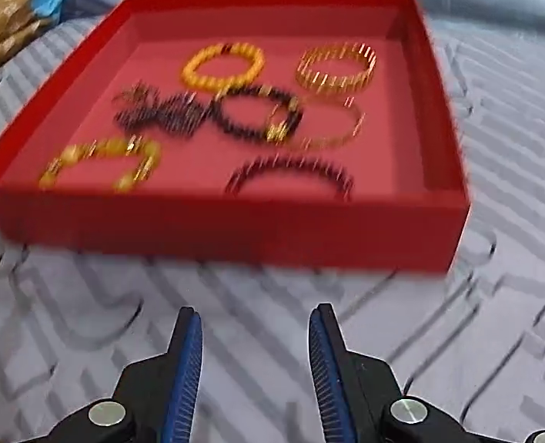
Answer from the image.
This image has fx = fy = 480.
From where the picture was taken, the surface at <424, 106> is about 10.8 inches away.
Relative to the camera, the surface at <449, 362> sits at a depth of 7.2 inches.
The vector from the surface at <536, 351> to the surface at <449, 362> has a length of 1.6 inches.
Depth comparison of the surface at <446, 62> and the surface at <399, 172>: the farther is the surface at <446, 62>.
